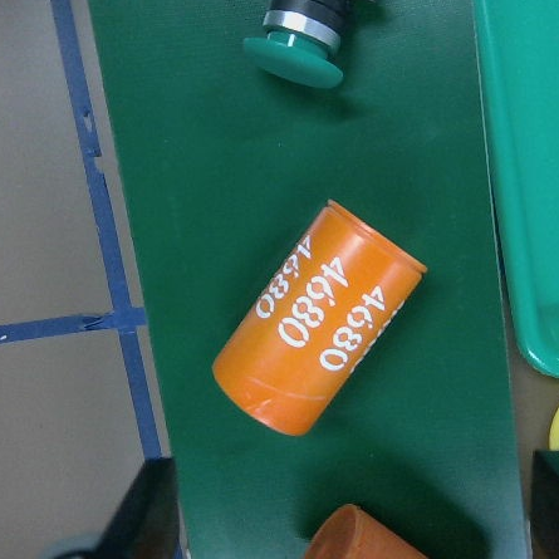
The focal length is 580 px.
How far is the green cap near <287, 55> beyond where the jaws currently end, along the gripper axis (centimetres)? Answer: 6.0 cm
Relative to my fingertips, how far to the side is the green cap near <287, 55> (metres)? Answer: left 0.019 m
